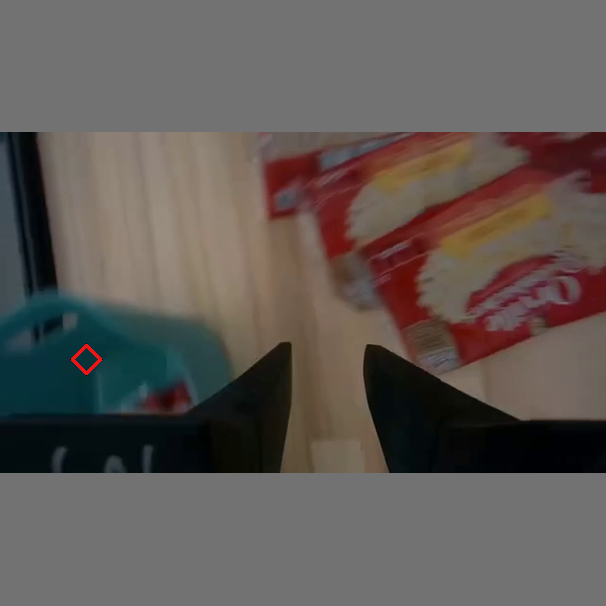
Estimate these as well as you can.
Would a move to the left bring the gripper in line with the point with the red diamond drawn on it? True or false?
True.

